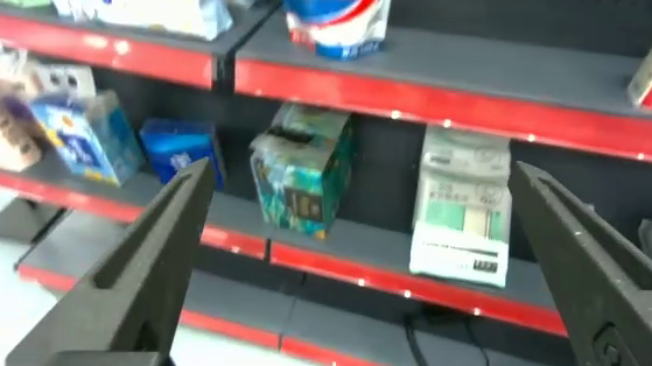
[request] What's farther from the viewpoint: the spot at pixel (385, 349) or the bag near (336, 11)?
[reply] The spot at pixel (385, 349).
[request] I want to know how far the spot at pixel (385, 349) is from the spot at pixel (554, 57). Roughly is fine.
[reply] 76 centimetres.
[request] For my depth test, please say which of the spot at pixel (554, 57) and the spot at pixel (352, 254) is the farther object.
[reply] The spot at pixel (352, 254).
[request] From where the camera stands, is the spot at pixel (517, 318) or the spot at pixel (238, 74) closer?
[reply] The spot at pixel (238, 74).
